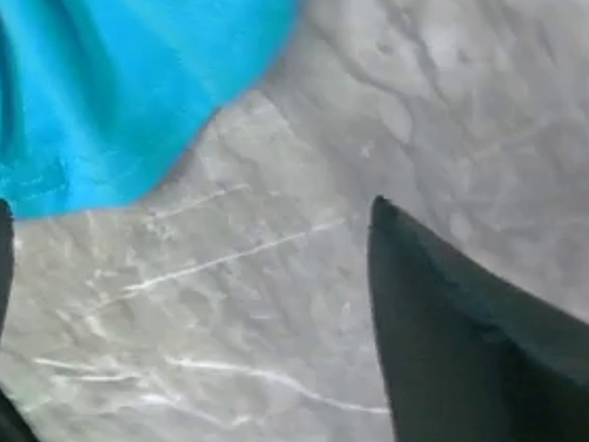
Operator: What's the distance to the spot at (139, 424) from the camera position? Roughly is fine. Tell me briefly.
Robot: The depth is 33 cm.
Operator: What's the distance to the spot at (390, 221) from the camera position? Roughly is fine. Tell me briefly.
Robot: The depth is 14 cm.
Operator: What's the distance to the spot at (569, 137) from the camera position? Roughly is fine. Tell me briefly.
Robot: The depth is 22 cm.
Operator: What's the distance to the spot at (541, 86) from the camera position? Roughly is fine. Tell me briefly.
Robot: The depth is 22 cm.
